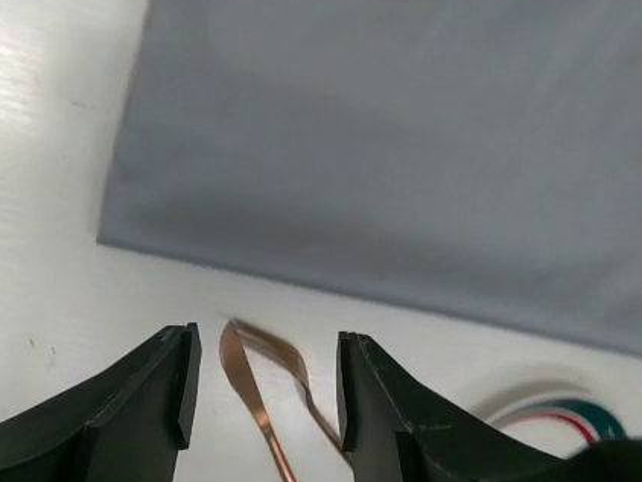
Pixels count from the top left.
Taking 30 in as the threshold, is point <256, 149> beyond it from the camera? (Y/N)
=> N
what depth is point <265, 209> at
=> 12.9 in
How far is point <441, 326> from where the picture was taken?
=> 15.6 in
Does point <55, 111> fall at a range of less than 30 in from the camera? (Y/N)
=> Y
How far off is point <140, 201> from whoever took this picture?
=> 11.7 in
Point <531, 32> is how far from the camera?
=> 14.5 in
is point <440, 175> further away than 20 in from cam
(Y/N)
=> N
